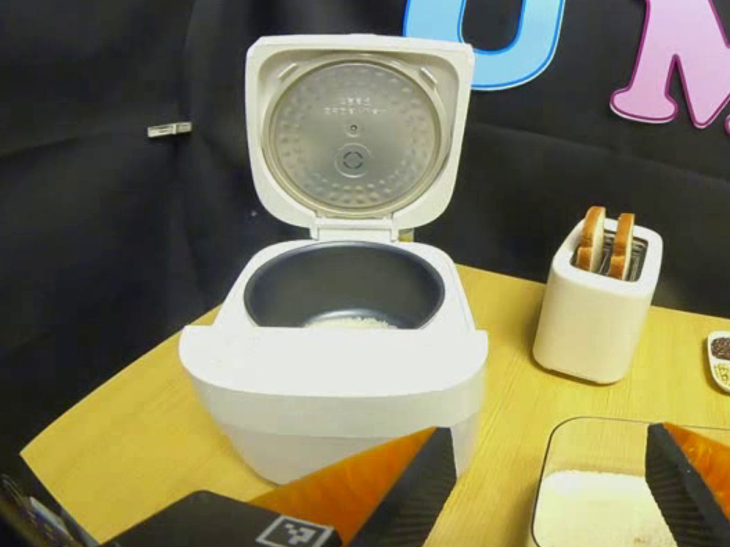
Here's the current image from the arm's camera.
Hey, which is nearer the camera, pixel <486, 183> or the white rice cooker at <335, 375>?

white rice cooker at <335, 375>

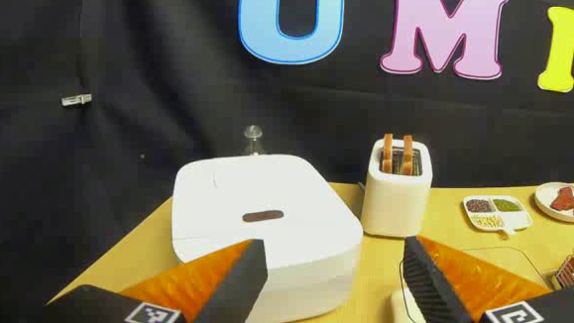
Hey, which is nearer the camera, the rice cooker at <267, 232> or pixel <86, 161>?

rice cooker at <267, 232>

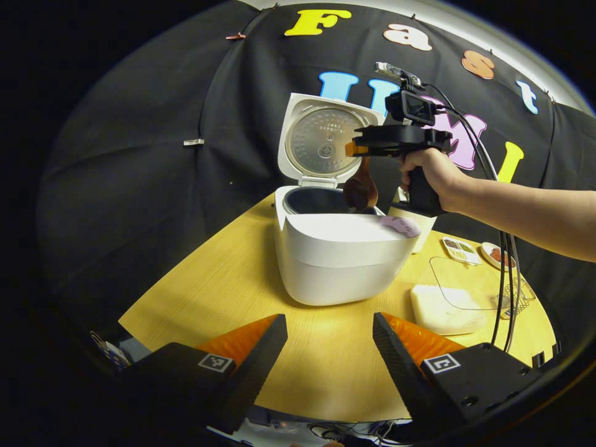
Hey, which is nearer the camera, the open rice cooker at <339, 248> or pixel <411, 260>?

open rice cooker at <339, 248>

